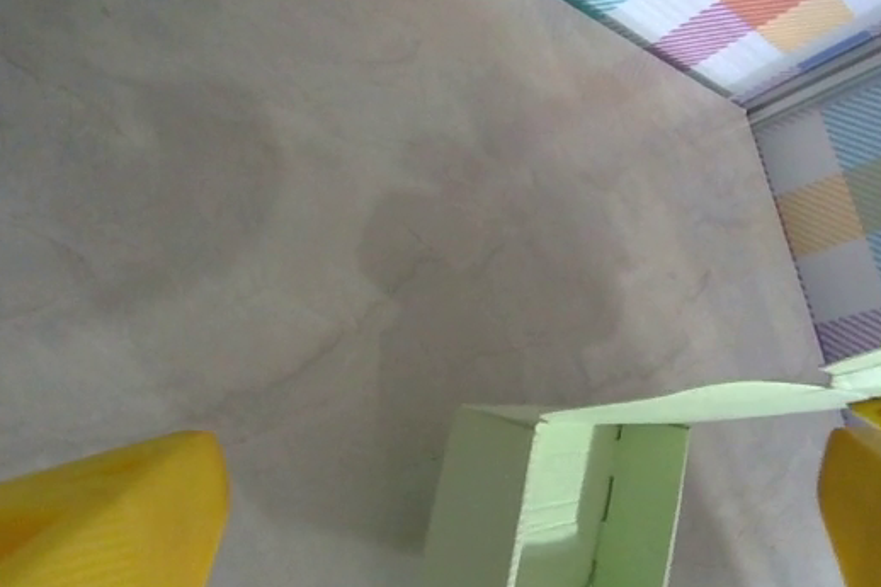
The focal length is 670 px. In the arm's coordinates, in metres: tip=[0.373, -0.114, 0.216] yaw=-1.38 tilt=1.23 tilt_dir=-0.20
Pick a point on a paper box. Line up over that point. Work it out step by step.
Paper box: pixel (557, 502)
Where the gripper would land: (59, 582)
Gap right in the image ≈ 0.205 m
Gap up in the image ≈ 0.049 m
Image right, in the arm's axes = (cos(yaw), sin(yaw)) = (cos(-1.38), sin(-1.38)) = (0.190, -0.982)
Image up, in the arm's axes = (-sin(yaw), cos(yaw)) = (0.982, 0.190)
Move = gap right × image right + gap up × image up = 0.205 × (0.190, -0.982) + 0.049 × (0.982, 0.190) = (0.087, -0.192) m
New position = tip + move = (0.373, -0.114) + (0.087, -0.192) = (0.460, -0.306) m
Length of the move = √(0.087² + (-0.192)²) = 0.211 m
Already lined up (within 0.02 m)? 0.211 ≥ 0.02, so no
